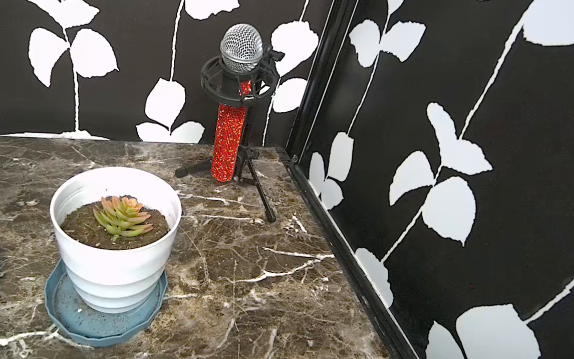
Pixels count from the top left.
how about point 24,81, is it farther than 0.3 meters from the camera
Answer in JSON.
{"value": true}
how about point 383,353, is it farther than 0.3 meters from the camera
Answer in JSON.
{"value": true}
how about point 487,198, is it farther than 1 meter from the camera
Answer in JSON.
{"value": false}
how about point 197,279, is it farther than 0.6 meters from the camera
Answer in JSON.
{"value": false}
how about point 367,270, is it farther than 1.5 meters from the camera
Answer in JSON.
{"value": false}
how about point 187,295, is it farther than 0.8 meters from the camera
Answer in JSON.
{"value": false}
